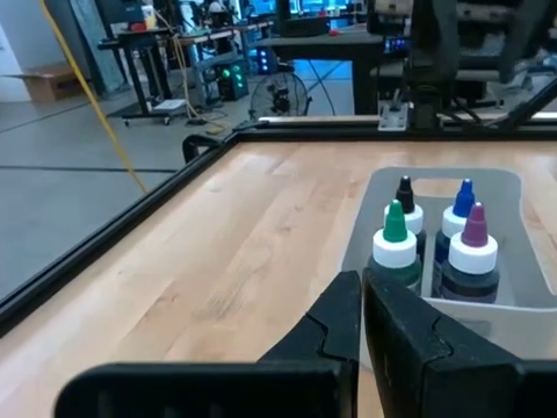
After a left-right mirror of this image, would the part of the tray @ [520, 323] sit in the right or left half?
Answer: Left.
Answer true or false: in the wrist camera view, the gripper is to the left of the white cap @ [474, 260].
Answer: True.
